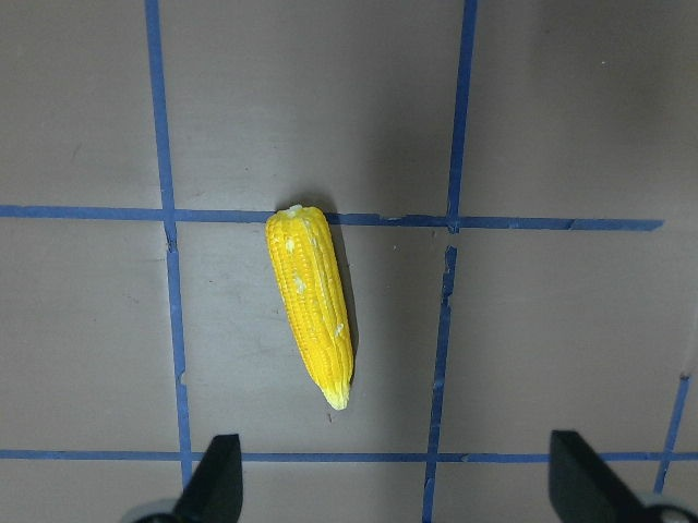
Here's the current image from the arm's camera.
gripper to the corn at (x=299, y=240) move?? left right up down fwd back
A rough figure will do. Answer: Left 5 cm; up 5 cm; forward 22 cm.
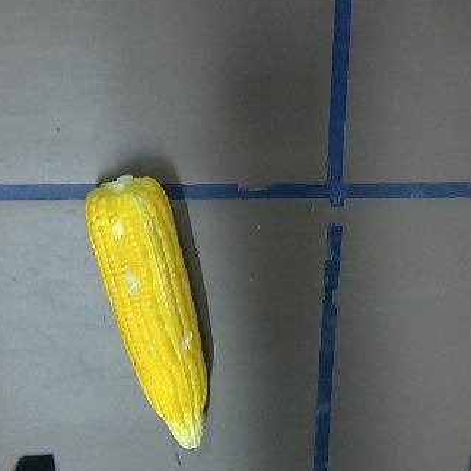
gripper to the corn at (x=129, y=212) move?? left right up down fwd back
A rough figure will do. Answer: Left 6 cm; up 4 cm; forward 22 cm.
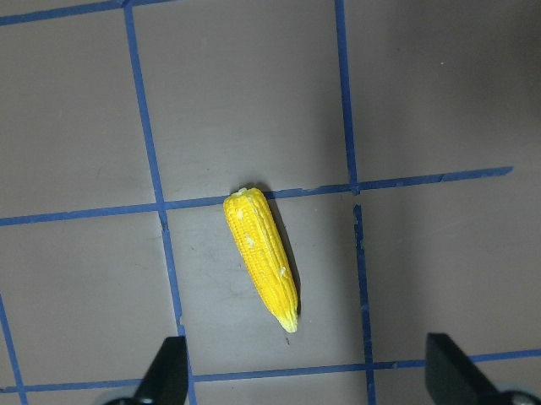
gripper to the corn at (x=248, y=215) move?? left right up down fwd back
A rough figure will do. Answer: Left 4 cm; up 1 cm; forward 27 cm.
